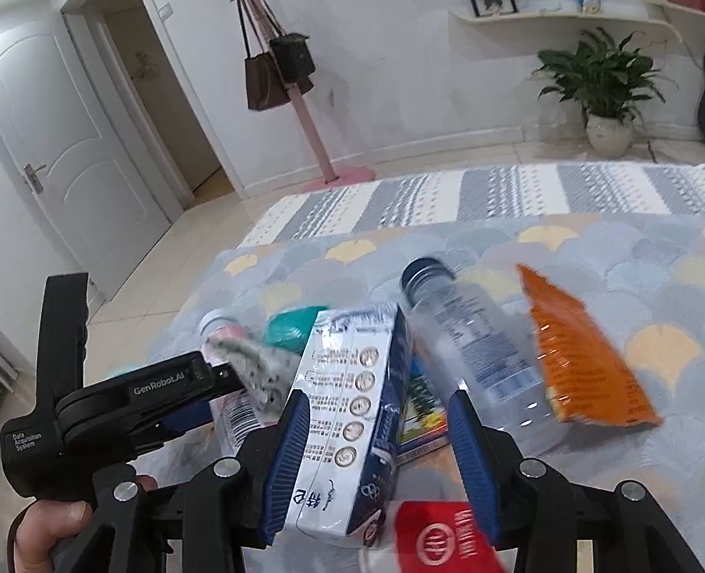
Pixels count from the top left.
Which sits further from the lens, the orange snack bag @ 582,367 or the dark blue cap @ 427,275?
the dark blue cap

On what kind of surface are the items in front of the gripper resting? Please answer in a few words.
A scallop-patterned fabric covering.

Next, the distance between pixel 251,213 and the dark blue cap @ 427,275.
approximately 1.676 metres

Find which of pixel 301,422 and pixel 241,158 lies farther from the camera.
pixel 241,158

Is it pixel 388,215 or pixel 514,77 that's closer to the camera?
pixel 388,215

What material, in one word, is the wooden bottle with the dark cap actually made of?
Plastic.

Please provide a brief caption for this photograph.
A hand-held gripper is positioned over an assortment of packaging in a home.

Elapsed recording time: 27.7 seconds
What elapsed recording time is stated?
The stated elapsed recording time is 27.7 seconds.

